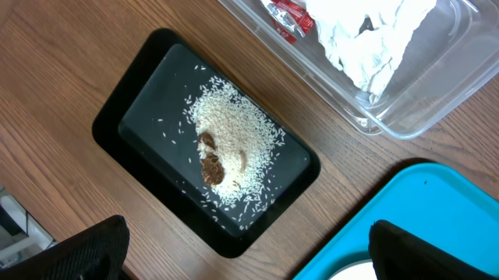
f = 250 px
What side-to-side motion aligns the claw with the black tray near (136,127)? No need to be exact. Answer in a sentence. Lining my fingers up with the black tray near (136,127) takes a sideways move of 0.17 m to the left.
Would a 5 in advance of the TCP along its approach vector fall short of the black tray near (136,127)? yes
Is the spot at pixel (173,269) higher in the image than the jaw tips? No.
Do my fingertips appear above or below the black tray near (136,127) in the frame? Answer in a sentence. In the frame, the fingertips are below the black tray near (136,127).
